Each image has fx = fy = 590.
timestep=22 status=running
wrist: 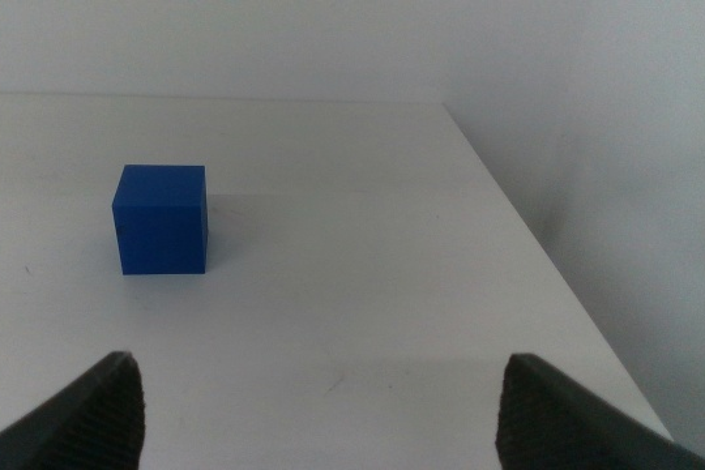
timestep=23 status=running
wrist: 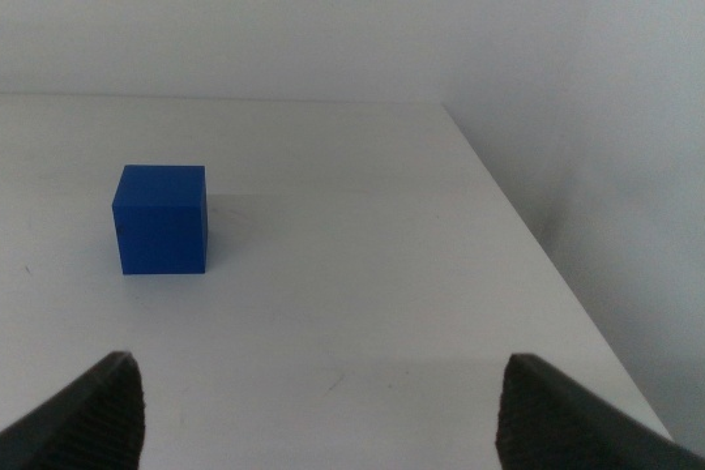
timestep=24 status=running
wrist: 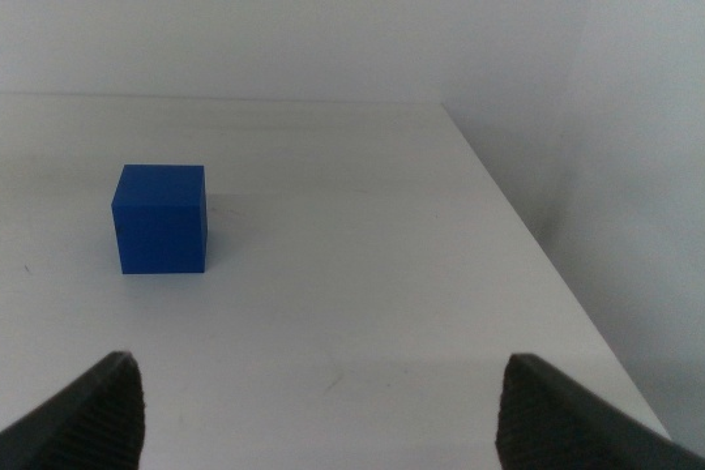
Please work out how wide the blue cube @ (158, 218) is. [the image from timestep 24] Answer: Around 5 centimetres across.
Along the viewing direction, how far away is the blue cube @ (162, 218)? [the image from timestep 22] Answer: It's about 36 centimetres away.
